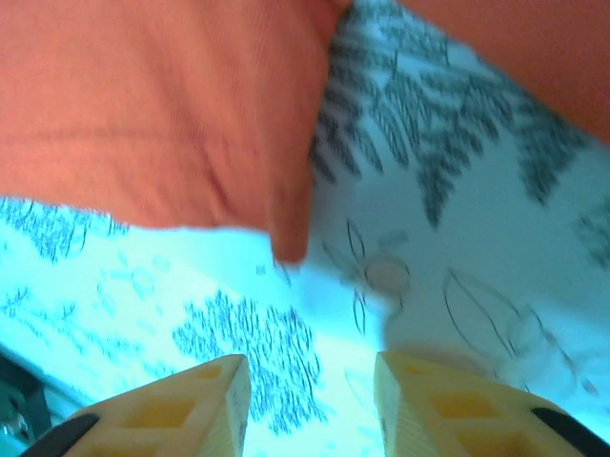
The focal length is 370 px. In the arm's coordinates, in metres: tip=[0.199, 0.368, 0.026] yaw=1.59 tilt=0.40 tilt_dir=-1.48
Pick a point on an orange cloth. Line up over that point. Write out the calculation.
Orange cloth: pixel (159, 113)
Where the gripper would land: (328, 338)
Gap right in the image ≈ -0.040 m
Gap up in the image ≈ 0.059 m
Image right, in the arm's axes = (cos(yaw), sin(yaw)) = (cos(1.59), sin(1.59)) = (-0.019, 1.000)
Image up, in the arm's axes = (-sin(yaw), cos(yaw)) = (-1.000, -0.019)
Move = gap right · image right + gap up · image up = -0.040 · (-0.019, 1.000) + 0.059 · (-1.000, -0.019) = (-0.058, -0.041) m
New position = tip + move = (0.199, 0.368) + (-0.058, -0.041) = (0.141, 0.327) m
Distance to move = √((-0.058)² + (-0.041)²) = 0.071 m
Lined up before the move (within 0.02 m)? 0.071 ≥ 0.02, so no
